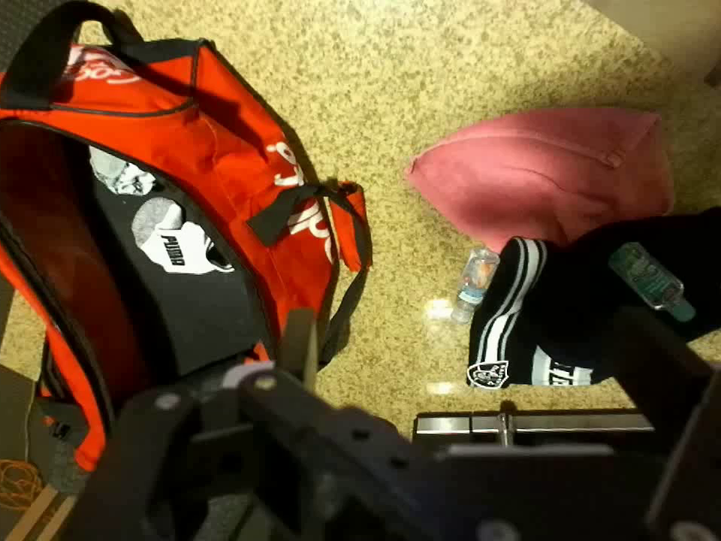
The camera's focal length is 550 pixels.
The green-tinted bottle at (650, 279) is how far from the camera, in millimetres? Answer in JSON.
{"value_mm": 588}
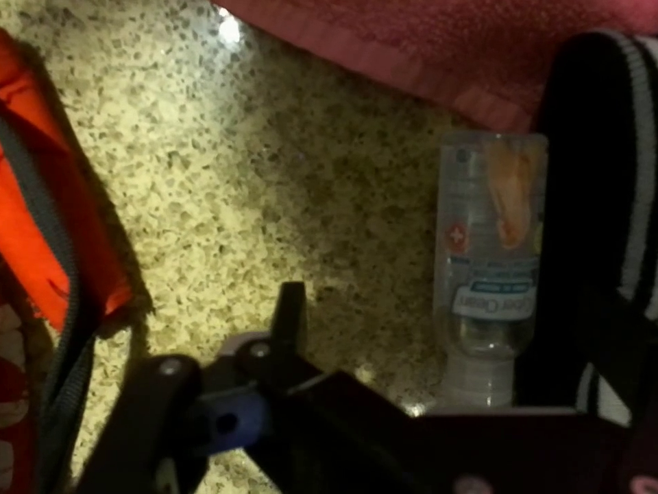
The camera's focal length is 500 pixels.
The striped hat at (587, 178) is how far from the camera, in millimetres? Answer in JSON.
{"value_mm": 153}
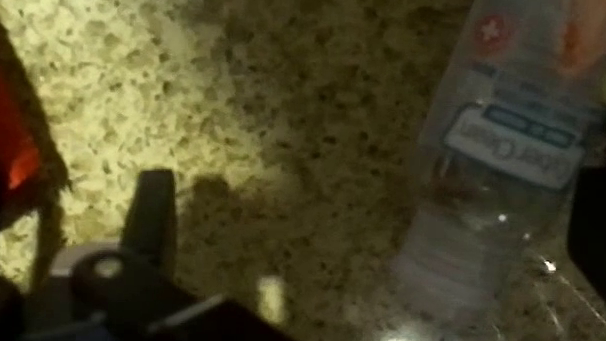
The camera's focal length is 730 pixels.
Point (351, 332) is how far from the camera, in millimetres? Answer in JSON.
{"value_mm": 205}
